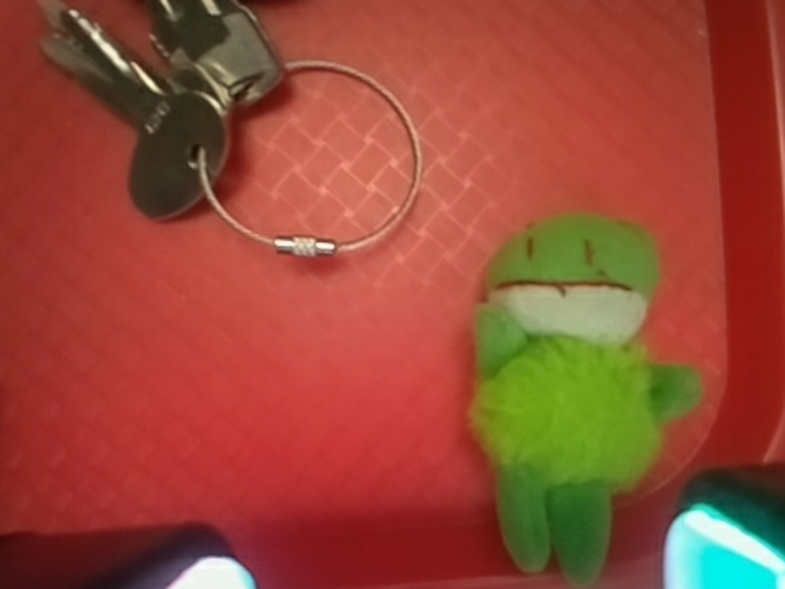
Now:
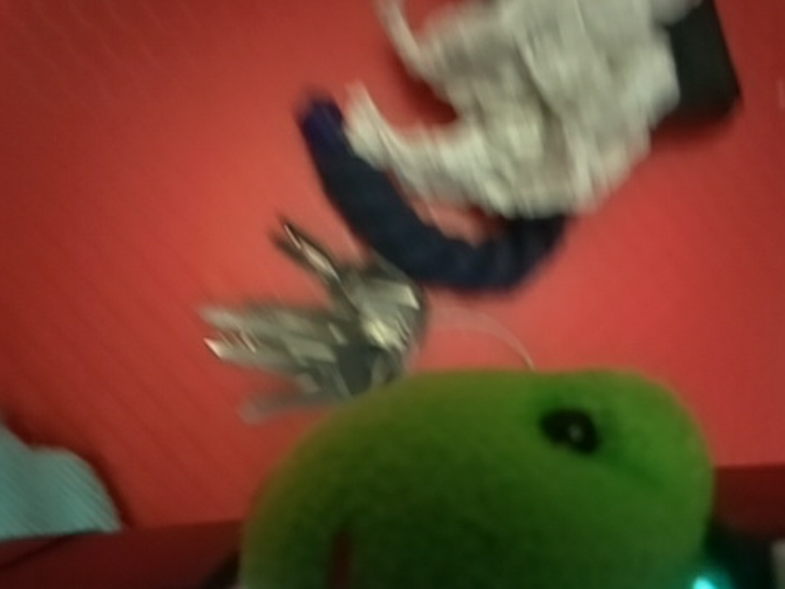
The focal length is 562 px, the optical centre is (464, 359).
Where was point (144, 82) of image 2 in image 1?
out of view
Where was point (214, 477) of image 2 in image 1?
out of view
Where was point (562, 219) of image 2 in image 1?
out of view
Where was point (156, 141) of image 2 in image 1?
out of view
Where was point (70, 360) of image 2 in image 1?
out of view
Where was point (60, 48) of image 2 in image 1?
out of view
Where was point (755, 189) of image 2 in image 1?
out of view
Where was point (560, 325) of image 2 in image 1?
[382, 13]
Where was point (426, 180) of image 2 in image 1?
out of view
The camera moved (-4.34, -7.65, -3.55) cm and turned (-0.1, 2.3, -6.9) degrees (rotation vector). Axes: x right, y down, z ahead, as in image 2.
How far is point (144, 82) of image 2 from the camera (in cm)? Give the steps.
Match in image 1: out of view, so can't triangulate
Depth ≈ 14.7 cm
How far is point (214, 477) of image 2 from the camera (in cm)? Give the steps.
Match in image 1: out of view, so can't triangulate
Depth ≈ 15.9 cm
